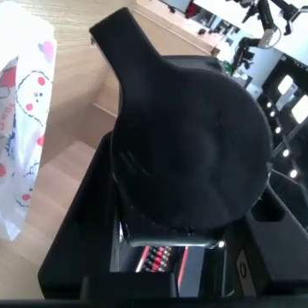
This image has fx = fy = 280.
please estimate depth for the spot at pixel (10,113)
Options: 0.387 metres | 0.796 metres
0.387 metres
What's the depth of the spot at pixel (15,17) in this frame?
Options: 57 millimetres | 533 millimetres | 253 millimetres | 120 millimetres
253 millimetres
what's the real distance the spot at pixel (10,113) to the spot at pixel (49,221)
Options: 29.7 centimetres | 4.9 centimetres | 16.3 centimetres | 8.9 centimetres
29.7 centimetres
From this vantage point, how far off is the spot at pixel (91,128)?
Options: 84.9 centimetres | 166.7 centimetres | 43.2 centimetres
84.9 centimetres
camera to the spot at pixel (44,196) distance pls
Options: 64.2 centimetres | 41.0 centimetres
64.2 centimetres
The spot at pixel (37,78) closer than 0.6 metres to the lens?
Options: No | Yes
Yes
